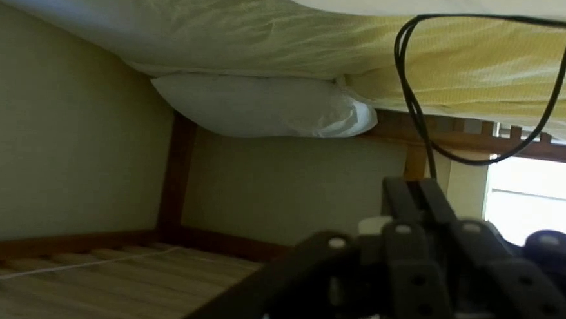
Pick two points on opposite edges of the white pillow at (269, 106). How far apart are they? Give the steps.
Actual size ~ 64.3 cm
Endpoints: (169, 102), (374, 112)
Apparent size = sqrt((374 - 169)**2 + (112 - 102)**2) = 205 px
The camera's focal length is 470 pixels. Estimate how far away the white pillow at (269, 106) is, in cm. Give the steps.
Depth = focal length * actual size / apparent size = 470 * 64.3 / 205 = 147.4 cm
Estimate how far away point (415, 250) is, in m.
0.117
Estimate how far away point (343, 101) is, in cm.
131.9
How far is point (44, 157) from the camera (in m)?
1.282
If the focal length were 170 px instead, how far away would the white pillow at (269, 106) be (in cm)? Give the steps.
Depth = focal length * actual size / apparent size = 170 * 64.3 / 205 = 53.3 cm
